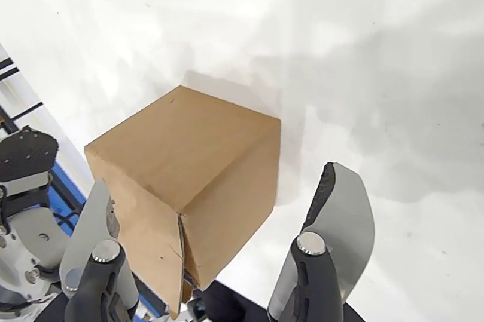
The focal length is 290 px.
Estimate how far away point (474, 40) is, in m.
0.080
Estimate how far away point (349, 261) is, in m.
0.082
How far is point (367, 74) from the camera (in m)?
0.109
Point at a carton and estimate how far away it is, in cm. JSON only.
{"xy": [194, 157], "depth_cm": 14.1}
